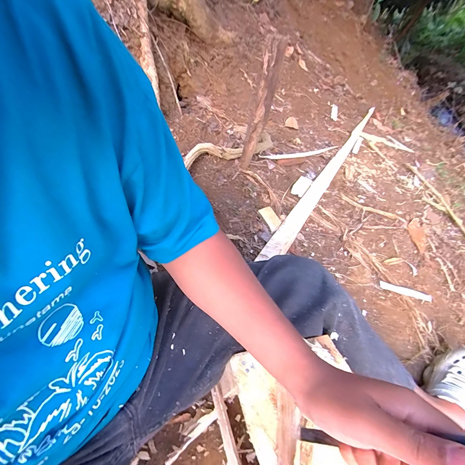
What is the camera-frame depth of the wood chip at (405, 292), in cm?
71.4
